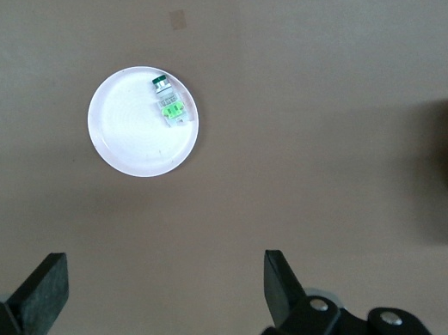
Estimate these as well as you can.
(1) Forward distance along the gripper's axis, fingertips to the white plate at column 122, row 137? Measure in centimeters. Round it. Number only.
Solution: 41
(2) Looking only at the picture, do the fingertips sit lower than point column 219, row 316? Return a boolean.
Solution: false
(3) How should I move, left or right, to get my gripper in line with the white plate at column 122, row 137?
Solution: left
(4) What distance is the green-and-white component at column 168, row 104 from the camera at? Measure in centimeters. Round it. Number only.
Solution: 53
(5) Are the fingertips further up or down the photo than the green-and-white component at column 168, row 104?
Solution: down
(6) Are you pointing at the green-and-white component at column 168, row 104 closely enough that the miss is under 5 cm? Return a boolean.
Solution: false
